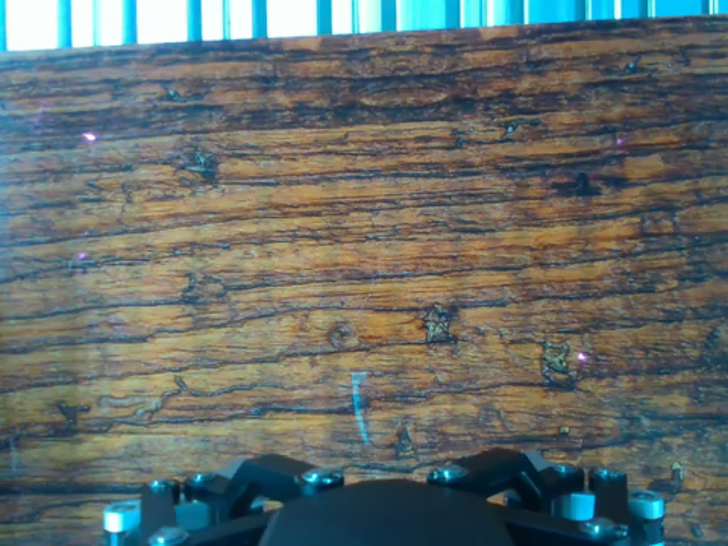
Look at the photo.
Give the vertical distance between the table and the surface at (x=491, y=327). about 0 mm
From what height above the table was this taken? about 428 mm
